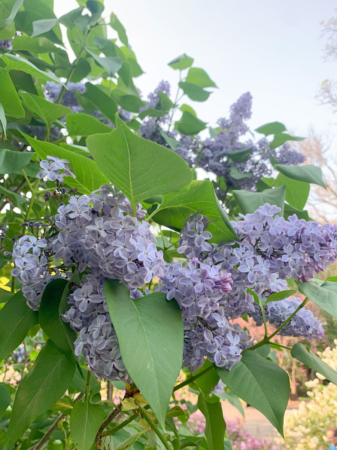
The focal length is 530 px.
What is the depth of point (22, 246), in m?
0.370
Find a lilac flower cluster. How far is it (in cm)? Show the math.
Location: (101, 261)
Endpoints: (101, 377), (105, 185)
Size in the image = √((105 - 101)² + (377 - 185)²) = 192 px
Actual size ≈ 12.8 cm
Depth = focal length · actual size / size in the image = 530 · 12.8 / 192 = 35.3 cm
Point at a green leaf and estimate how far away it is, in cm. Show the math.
Location: (148, 342)
Endpoints: (116, 279), (164, 428)
Size in the image = √((164 - 116)² + (428 - 279)²) = 157 px
Actual size ≈ 9.6 cm
Depth = focal length · actual size / size in the image = 530 · 9.6 / 157 = 32.4 cm
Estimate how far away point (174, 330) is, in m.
0.336
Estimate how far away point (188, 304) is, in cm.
35.2
